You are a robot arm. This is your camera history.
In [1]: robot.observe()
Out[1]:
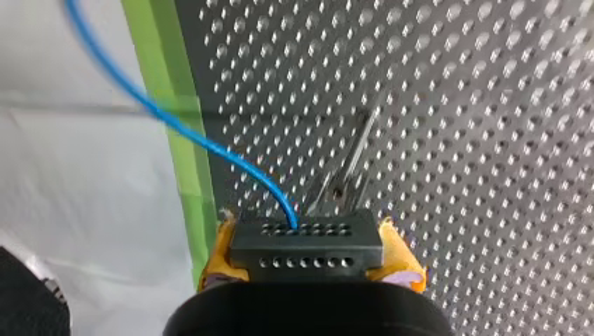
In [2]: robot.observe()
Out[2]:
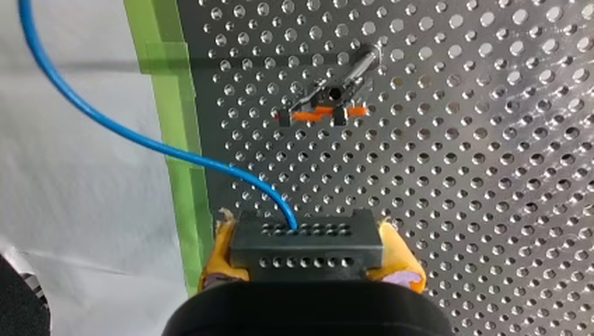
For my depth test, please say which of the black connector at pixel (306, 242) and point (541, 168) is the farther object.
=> point (541, 168)
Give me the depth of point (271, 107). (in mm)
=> 356 millimeters
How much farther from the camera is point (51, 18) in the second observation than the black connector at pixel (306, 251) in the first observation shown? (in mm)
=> 275 millimeters
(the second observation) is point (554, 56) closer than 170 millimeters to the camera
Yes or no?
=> no
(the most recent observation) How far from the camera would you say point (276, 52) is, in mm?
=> 336 millimeters
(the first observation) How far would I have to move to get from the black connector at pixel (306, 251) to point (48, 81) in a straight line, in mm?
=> 420 millimeters
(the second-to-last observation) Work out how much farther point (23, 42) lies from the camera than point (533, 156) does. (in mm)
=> 90 millimeters
